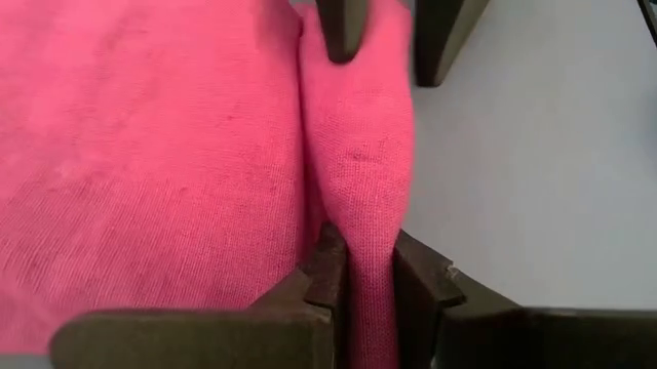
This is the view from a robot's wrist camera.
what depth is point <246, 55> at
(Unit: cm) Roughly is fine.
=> Approximately 13 cm.
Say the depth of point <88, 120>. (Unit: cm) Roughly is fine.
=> Approximately 11 cm.
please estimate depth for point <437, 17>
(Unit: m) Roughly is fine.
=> Approximately 0.11 m.
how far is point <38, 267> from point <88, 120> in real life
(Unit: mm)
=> Approximately 50 mm.
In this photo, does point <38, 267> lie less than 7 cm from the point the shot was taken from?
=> No.
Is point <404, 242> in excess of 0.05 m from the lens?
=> Yes.
